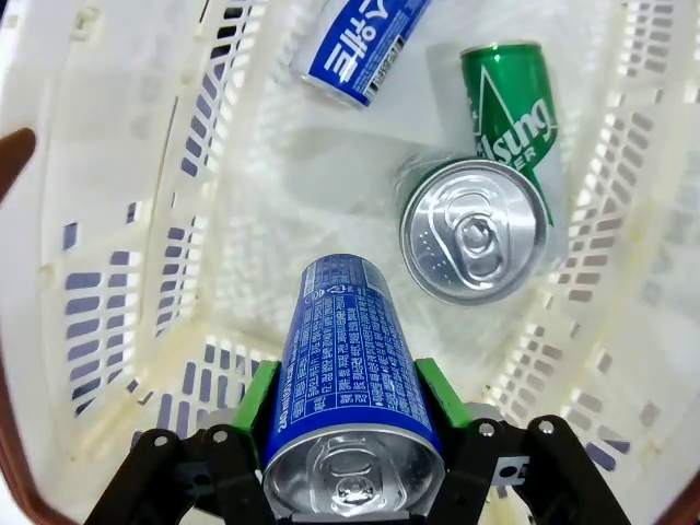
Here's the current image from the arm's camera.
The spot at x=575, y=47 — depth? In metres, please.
0.21 m
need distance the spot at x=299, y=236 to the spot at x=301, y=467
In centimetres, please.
19 cm
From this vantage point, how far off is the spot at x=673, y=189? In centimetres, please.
14 cm
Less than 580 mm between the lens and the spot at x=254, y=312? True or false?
true
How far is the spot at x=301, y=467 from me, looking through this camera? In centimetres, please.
10 cm
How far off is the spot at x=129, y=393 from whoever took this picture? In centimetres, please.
20 cm
